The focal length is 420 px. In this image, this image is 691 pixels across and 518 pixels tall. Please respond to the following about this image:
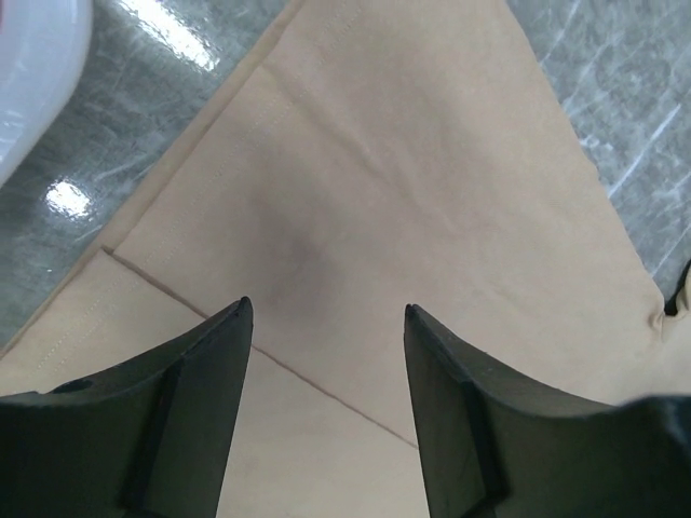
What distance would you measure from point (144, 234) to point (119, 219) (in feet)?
0.04

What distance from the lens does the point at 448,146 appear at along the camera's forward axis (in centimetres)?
24.3

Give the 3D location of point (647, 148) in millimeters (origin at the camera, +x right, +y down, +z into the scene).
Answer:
(222, -83, 306)

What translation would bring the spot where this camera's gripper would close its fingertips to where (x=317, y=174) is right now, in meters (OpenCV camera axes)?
(-0.008, -0.063, 0.070)

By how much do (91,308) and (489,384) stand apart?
19.2cm

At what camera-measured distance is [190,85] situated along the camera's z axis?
0.18 metres

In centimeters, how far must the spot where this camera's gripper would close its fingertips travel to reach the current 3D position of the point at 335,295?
10.1

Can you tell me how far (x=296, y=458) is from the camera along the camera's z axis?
0.29 metres

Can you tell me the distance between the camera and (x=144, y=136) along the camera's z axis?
7.25 inches

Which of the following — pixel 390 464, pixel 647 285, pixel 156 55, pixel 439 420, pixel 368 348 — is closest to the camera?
pixel 439 420

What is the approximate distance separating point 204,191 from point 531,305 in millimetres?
249

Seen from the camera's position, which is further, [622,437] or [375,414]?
[375,414]

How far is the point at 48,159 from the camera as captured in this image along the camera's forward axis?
0.570 ft

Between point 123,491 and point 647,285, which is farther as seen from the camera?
point 647,285

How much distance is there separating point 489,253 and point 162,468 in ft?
0.81

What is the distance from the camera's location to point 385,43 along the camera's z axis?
0.21m

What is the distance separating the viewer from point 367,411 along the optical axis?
29.5cm

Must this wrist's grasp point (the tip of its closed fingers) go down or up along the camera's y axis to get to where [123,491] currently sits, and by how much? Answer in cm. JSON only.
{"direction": "down", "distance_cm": 2.1}

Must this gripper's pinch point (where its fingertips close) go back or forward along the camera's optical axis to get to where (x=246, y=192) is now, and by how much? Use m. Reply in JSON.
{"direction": "forward", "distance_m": 0.060}

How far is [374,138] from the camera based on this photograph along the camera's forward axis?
0.22 metres

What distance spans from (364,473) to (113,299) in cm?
22.1

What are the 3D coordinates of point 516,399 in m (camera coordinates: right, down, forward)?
(0.029, 0.023, 0.071)

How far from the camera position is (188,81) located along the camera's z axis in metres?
0.18

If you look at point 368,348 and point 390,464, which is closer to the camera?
point 368,348

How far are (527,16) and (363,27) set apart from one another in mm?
100

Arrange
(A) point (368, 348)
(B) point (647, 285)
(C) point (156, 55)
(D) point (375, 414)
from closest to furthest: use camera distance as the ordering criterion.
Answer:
(C) point (156, 55) < (A) point (368, 348) < (D) point (375, 414) < (B) point (647, 285)

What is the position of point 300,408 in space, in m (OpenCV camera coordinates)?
(-0.028, 0.094, 0.272)
